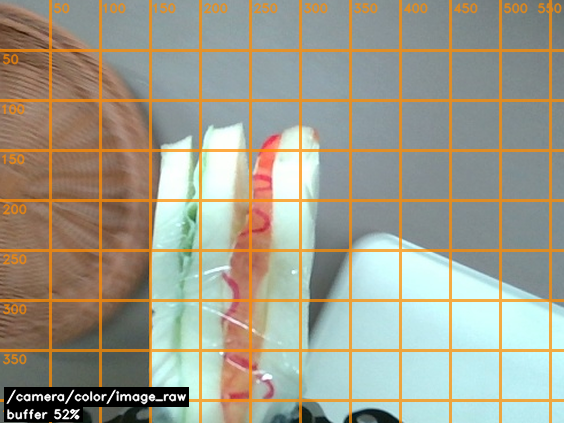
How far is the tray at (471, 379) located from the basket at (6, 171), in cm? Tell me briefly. Somewhere around 50.2 cm.
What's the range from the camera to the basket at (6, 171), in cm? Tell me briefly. Close to 40.4 cm.
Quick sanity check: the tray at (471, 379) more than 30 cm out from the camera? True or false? true
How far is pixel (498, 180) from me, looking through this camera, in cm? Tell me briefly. Somewhere near 44.0 cm.
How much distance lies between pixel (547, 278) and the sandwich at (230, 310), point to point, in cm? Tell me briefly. Roughly 44.5 cm.
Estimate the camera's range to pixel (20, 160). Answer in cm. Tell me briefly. About 40.3 cm.
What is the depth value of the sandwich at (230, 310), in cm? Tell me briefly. About 11.1 cm.
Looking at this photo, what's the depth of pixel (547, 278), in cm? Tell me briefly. About 45.3 cm from the camera.
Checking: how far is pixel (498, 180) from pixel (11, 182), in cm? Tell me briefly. approx 46.3 cm
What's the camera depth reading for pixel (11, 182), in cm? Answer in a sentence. Its depth is about 40.5 cm.
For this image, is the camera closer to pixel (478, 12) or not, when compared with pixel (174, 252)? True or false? false
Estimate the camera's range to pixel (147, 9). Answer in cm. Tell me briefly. Maybe 40.6 cm.
